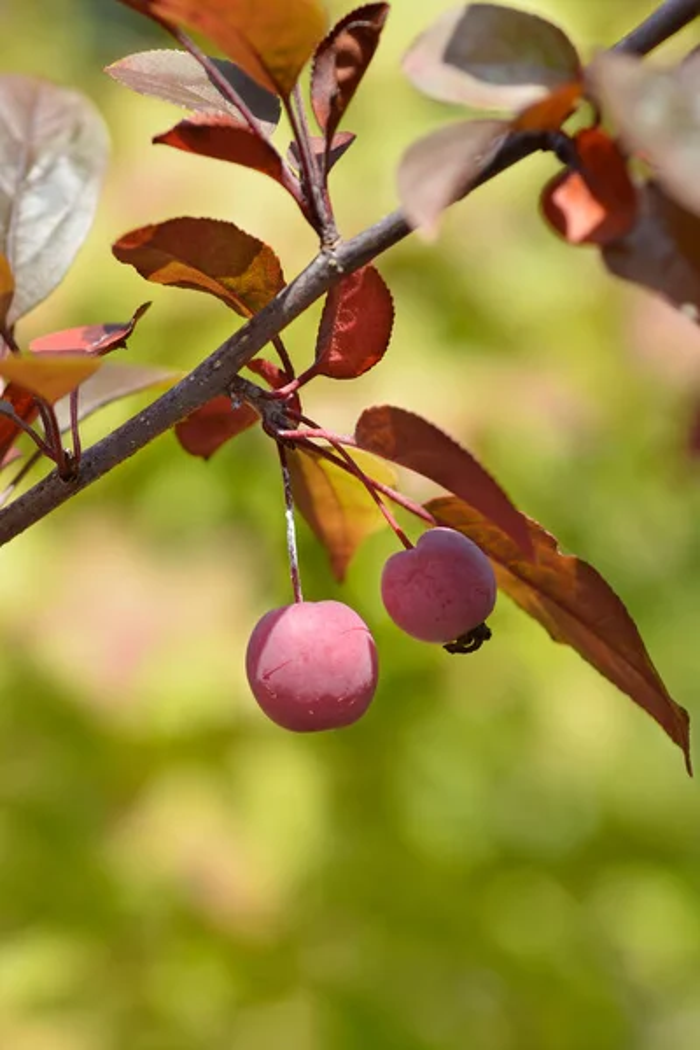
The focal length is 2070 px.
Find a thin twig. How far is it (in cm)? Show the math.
Position in the image: (291, 524)
Edges: (280, 441), (298, 602)
Apparent size = sqrt((298 - 280)**2 + (602 - 441)**2) = 162 px
Actual size ~ 2.5 cm
Depth = focal length * actual size / apparent size = 2070 * 2.5 / 162 = 31.9 cm
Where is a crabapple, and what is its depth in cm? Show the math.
Position in the image: (312, 665)
Edges: (258, 623), (366, 707)
Apparent size = sqrt((366 - 258)**2 + (707 - 623)**2) = 137 px
Actual size ~ 2.0 cm
Depth = focal length * actual size / apparent size = 2070 * 2.0 / 137 = 30.2 cm
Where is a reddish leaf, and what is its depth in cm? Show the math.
Position in the image: (571, 611)
Edges: (434, 499), (690, 762)
Apparent size = sqrt((690 - 434)**2 + (762 - 499)**2) = 367 px
Actual size ~ 5.2 cm
Depth = focal length * actual size / apparent size = 2070 * 5.2 / 367 = 29.3 cm
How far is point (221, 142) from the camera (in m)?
0.277
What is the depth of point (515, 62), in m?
0.255
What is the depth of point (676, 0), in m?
0.269
